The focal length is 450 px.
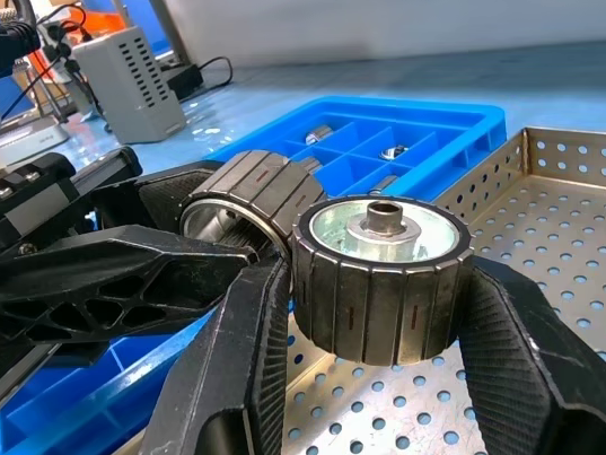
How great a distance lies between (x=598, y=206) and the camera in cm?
28.3

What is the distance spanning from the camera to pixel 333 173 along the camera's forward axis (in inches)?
14.56

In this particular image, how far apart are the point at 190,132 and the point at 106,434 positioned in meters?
0.634

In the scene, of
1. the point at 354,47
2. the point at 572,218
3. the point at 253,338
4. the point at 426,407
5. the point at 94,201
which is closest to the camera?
the point at 253,338

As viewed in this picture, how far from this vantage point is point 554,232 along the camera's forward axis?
10.89 inches

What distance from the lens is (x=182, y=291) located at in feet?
0.346

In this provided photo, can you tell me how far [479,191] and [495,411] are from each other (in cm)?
25.6

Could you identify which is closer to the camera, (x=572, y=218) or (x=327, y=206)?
(x=327, y=206)

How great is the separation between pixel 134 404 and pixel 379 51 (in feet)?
2.335

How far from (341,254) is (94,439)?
16.7cm

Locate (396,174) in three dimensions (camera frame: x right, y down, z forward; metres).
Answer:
(0.071, -0.040, 0.336)

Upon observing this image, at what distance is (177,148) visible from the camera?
708 mm

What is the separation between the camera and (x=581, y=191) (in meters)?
0.302

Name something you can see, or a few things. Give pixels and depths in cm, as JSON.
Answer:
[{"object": "ribbed metal roller", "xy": [381, 278], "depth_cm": 7.6}]

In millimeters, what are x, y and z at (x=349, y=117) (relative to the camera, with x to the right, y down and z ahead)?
(47, -110, 445)

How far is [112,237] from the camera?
10.5cm

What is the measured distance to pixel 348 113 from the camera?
452 millimetres
